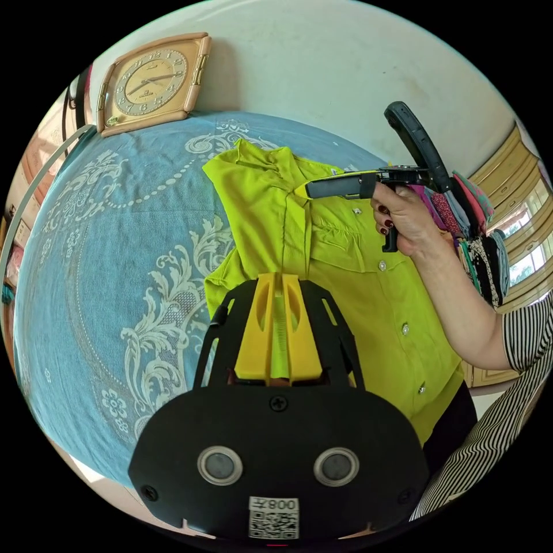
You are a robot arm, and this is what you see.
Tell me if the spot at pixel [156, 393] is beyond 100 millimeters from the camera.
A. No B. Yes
B
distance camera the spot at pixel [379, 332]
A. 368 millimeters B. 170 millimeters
A
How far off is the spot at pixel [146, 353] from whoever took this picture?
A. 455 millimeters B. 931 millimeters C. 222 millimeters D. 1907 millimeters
C
